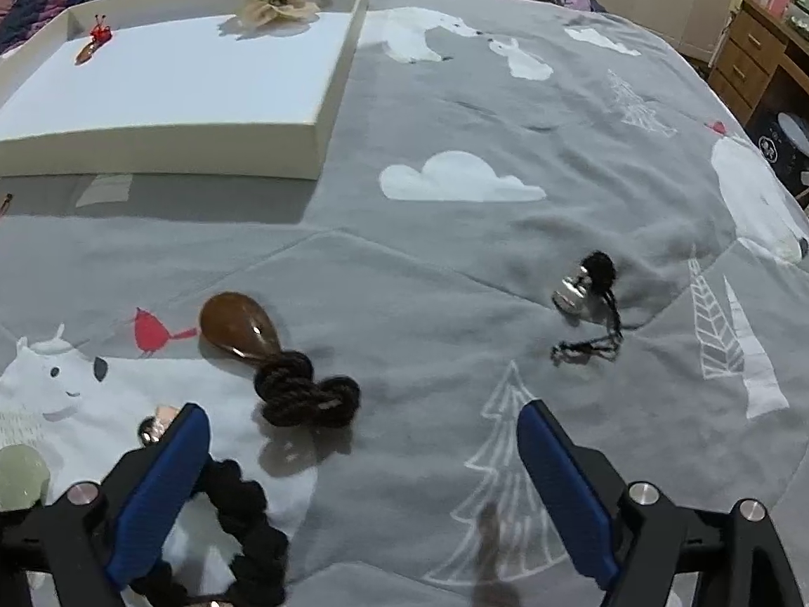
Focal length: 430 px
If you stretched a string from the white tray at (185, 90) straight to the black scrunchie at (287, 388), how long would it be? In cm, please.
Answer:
~22 cm
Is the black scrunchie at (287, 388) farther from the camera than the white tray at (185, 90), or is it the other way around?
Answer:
Looks like the white tray.
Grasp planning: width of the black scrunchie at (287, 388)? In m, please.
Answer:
About 0.02 m.
